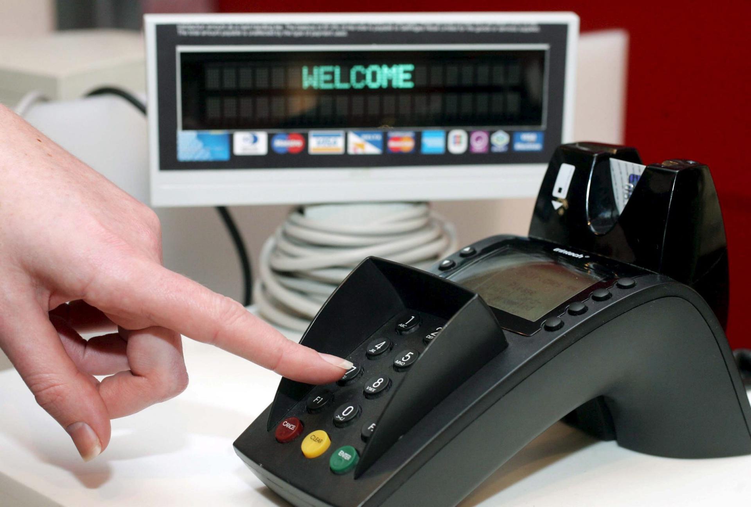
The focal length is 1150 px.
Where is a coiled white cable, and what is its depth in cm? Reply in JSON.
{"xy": [340, 251], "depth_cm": 68.2}
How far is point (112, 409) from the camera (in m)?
0.492
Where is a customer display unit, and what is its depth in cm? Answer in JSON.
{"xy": [356, 106], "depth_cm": 67.3}
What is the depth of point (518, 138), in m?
0.691
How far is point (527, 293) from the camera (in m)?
0.507
